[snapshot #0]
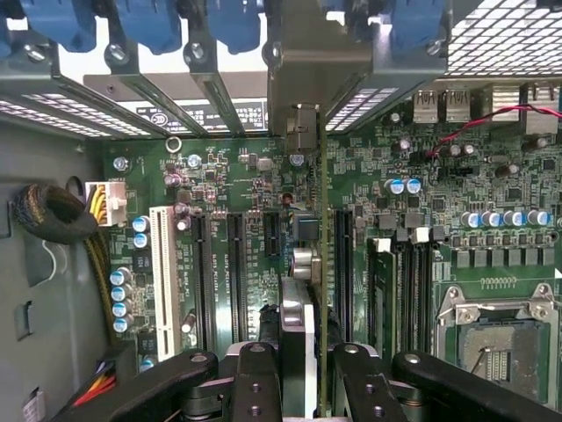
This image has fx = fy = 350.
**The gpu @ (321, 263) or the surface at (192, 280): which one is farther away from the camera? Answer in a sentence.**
My answer is the surface at (192, 280).

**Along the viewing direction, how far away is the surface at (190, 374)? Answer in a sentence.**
It's 91 millimetres away.

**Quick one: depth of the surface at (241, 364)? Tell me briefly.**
96 millimetres or so.

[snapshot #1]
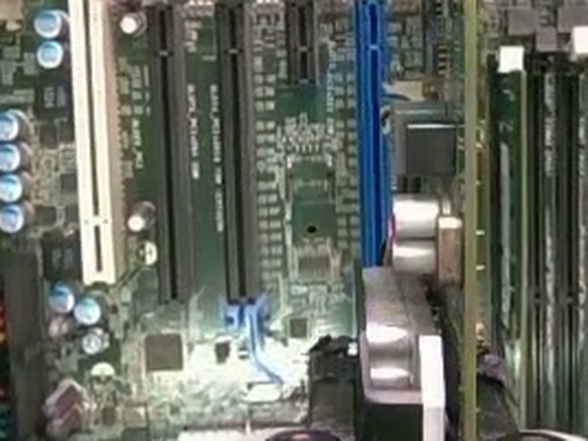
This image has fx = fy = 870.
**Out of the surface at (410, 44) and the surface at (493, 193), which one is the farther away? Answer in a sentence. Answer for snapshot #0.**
The more distant is the surface at (493, 193).

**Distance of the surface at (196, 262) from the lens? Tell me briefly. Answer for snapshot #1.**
About 270 millimetres from the camera.

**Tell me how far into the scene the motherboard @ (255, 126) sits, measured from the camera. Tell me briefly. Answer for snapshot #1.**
Around 260 millimetres.

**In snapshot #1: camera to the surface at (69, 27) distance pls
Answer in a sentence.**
It's 255 millimetres away.

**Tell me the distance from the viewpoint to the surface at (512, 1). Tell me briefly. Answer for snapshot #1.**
Close to 250 millimetres.

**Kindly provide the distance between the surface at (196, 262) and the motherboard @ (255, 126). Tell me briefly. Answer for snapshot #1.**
About 46 millimetres, straight-line.

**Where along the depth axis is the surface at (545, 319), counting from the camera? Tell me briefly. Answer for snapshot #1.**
Close to 268 millimetres.

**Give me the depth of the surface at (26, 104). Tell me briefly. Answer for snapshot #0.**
110 millimetres from the camera.

